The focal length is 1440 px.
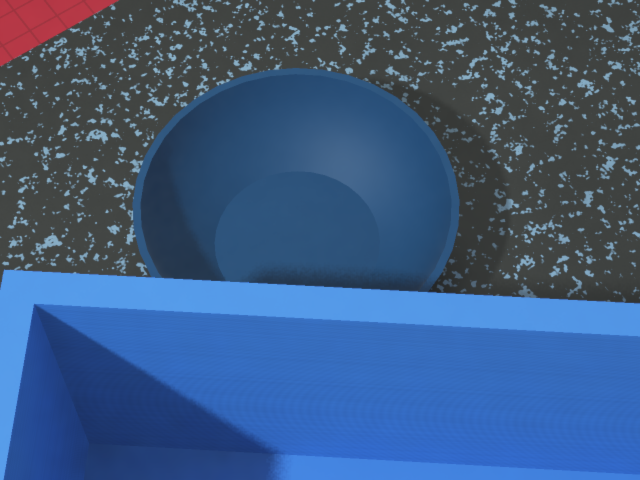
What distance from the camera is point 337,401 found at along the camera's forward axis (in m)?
0.485

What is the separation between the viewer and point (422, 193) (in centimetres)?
56.6

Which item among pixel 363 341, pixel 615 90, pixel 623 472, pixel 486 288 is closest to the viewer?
pixel 363 341

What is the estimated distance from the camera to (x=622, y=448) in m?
0.507

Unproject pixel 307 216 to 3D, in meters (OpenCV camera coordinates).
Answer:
(-0.005, -0.009, 0.579)

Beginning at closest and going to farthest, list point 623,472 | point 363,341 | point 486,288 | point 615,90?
point 363,341 → point 623,472 → point 486,288 → point 615,90

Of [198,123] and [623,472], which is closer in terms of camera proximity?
[623,472]

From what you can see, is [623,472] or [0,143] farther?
[0,143]

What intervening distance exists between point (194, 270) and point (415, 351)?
0.460 feet

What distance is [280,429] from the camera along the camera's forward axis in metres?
0.510

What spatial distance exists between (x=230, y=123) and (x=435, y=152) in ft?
0.278

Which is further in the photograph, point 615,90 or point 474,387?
point 615,90

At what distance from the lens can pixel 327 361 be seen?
1.497 feet

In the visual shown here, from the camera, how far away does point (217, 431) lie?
51.6 centimetres

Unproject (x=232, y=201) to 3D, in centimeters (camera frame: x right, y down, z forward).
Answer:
(-3.5, -1.6, 58.3)

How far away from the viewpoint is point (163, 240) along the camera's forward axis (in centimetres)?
55.5

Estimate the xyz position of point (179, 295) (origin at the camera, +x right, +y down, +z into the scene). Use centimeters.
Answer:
(-4.2, 1.7, 43.3)

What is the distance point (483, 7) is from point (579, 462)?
0.217m

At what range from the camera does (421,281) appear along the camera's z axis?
54.0 centimetres

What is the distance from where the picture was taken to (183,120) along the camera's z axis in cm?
56.6

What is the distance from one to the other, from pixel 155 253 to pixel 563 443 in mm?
166

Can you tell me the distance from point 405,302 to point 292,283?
13.8 centimetres

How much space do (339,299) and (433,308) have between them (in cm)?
2.8
